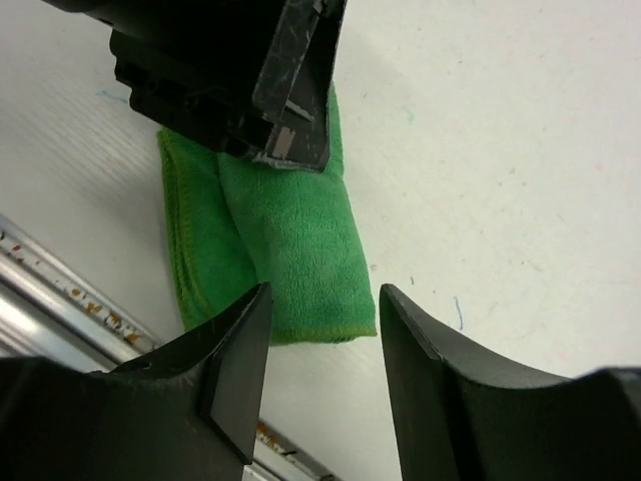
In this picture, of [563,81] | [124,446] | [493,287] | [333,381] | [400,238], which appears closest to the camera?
[124,446]

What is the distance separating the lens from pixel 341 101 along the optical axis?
27.4 centimetres

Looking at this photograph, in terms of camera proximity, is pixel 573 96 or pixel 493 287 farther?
pixel 573 96

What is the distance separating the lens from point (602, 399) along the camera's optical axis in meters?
0.034

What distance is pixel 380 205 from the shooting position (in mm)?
272

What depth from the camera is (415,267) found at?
10.79 inches

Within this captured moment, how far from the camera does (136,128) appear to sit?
0.718ft

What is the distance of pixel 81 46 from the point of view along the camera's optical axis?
8.47 inches

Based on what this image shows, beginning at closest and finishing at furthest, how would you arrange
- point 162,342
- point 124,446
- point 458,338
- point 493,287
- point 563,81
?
point 124,446 < point 458,338 < point 162,342 < point 493,287 < point 563,81

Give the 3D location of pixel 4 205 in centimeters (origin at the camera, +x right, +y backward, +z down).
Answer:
(-15.8, -19.0, -2.0)

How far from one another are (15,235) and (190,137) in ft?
0.423

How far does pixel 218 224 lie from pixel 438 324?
139mm

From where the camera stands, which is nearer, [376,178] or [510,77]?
[376,178]

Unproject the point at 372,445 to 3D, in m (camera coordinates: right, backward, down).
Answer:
(0.027, -0.241, 0.122)

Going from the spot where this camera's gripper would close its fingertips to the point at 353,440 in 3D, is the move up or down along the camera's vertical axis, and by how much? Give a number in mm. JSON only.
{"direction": "down", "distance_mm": 99}

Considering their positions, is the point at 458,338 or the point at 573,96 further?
the point at 573,96

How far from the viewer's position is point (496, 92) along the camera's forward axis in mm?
336

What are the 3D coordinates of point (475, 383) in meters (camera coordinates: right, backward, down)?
(0.021, -0.056, 0.019)

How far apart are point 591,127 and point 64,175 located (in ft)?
1.439

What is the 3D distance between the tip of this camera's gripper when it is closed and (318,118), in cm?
8.1

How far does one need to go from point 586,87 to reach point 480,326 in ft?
0.917

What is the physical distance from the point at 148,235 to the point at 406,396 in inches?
6.59

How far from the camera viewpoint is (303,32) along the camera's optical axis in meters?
0.112

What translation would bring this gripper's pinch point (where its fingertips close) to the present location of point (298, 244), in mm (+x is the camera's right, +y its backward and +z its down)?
(-12, -26, -19)

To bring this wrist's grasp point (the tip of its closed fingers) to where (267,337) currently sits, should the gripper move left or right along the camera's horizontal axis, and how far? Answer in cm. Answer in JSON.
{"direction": "left", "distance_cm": 2.0}

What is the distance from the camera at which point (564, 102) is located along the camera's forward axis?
0.370 m

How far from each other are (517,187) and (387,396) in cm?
20.2
